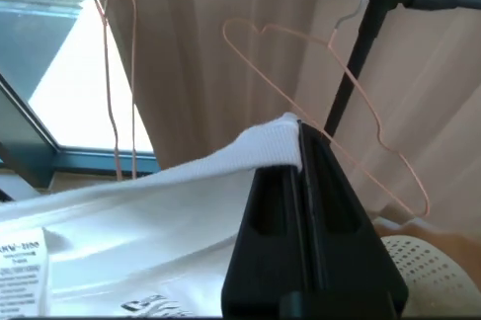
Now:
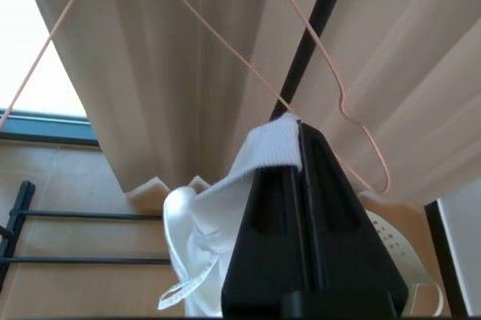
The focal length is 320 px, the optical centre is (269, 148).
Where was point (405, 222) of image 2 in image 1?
[460, 254]
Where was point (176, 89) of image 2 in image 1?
[228, 127]
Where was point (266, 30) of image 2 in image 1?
[308, 73]
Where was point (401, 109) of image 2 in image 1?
[444, 138]
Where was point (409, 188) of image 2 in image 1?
[462, 217]
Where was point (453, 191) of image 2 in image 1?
out of view
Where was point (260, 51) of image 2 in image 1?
[303, 92]
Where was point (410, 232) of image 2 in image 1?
[467, 265]
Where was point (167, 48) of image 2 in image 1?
[221, 93]
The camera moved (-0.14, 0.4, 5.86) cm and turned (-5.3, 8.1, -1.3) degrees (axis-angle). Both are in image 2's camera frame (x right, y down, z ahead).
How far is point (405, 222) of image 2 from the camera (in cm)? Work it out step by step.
Same point in image 1: (460, 254)
Lens distortion: small
With the camera's turn undone = (460, 254) rotated by (5.3, -8.1, 1.3) degrees = (397, 219)
Parallax in x = 397 − 405 = -8 px, too small to triangulate
Estimated depth ≈ 141.0 cm
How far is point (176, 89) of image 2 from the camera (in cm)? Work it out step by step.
Same point in image 1: (228, 127)
Lens distortion: small
With the camera's turn undone = (228, 127) rotated by (5.3, -8.1, 1.3) degrees = (181, 94)
Parallax in x = 181 − 176 = 5 px, too small to triangulate
Estimated depth ≈ 74.8 cm
